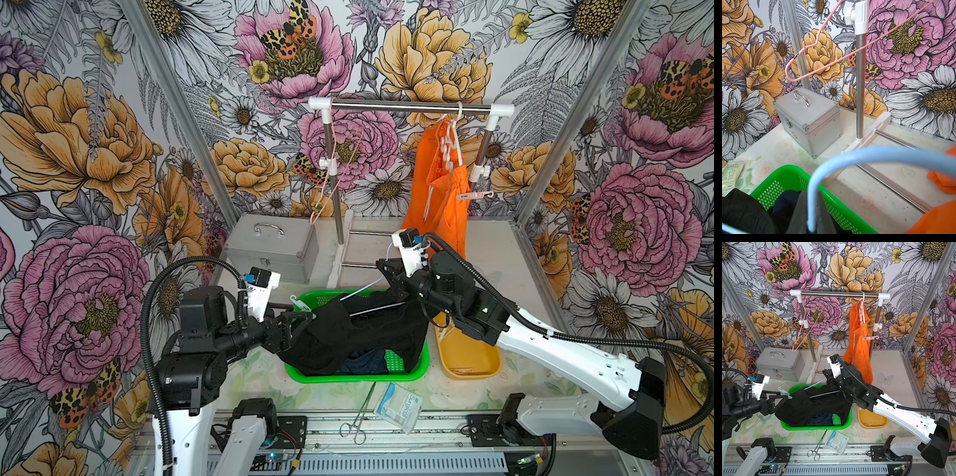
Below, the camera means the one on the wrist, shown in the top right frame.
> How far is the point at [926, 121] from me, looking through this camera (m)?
0.565 meters
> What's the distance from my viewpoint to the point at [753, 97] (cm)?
56.1 centimeters
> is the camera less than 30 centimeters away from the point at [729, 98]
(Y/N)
N
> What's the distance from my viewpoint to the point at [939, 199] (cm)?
40.1 centimeters
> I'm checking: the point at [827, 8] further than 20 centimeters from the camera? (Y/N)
Y
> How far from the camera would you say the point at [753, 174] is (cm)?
45.1 centimeters
